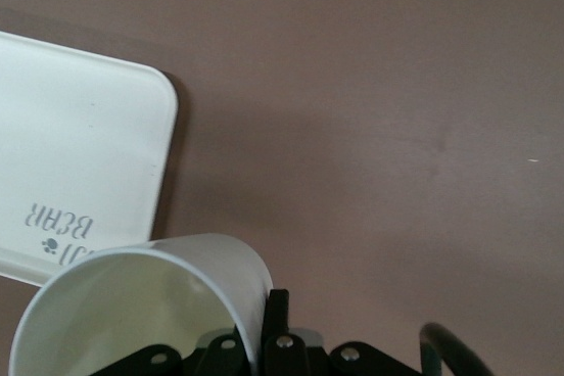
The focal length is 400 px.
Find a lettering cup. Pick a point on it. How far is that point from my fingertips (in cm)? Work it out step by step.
Where the fingertips would meet: pixel (265, 310), depth ≈ 16.4 cm
Lettering cup: pixel (120, 301), depth ≈ 16.5 cm
Forward = object depth − fingertip depth = 16.5 − 16.4 = 0.1 cm
Right of the fingertips ≈ -6.1 cm
Down from the fingertips ≈ -0.3 cm
Distance = √(forward² + right² + down²) = √(0.1² + (-6.1)² + (-0.3)²) = 6.1 cm
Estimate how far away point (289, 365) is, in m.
0.104
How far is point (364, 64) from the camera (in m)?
0.333
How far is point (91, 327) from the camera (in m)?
0.150
